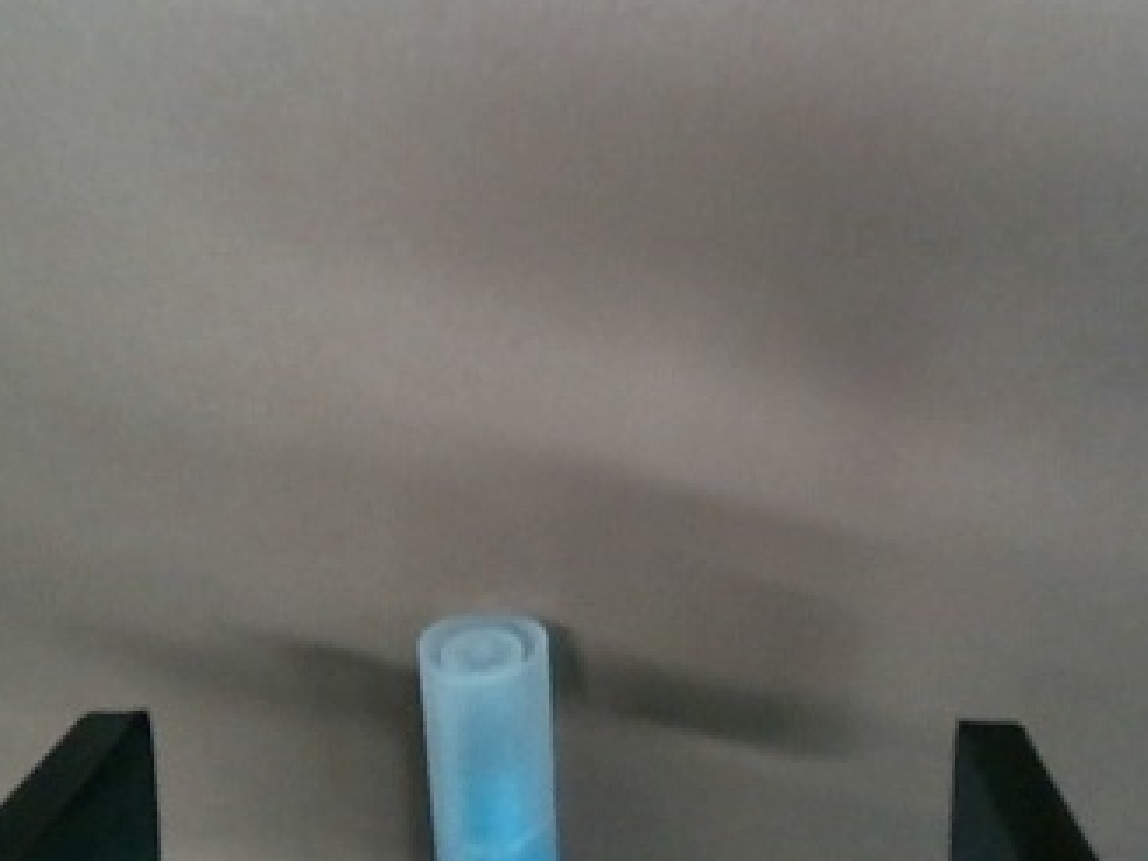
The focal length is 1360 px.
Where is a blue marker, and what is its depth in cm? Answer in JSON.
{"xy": [484, 666], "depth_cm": 16.0}
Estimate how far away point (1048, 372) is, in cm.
15.1
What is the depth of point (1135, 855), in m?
0.168
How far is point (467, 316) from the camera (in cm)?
15.3
